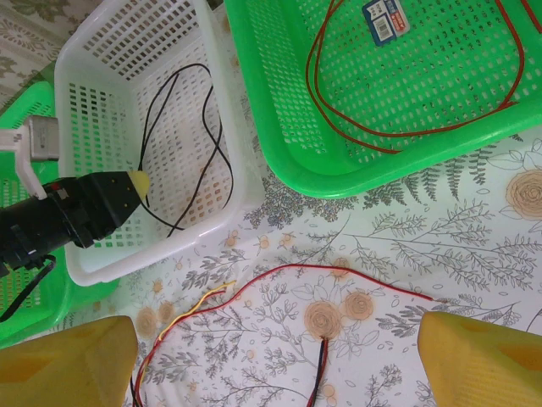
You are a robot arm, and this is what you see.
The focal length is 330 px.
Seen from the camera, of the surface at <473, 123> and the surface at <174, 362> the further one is the surface at <174, 362>.
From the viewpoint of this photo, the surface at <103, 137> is 0.473 m away.
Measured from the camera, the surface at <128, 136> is 0.503 m away.
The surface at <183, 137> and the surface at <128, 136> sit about 0.106 m from each other.
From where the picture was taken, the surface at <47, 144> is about 0.314 m away.
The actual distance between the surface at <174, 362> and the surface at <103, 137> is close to 0.324 m.
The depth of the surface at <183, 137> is 0.460 m.
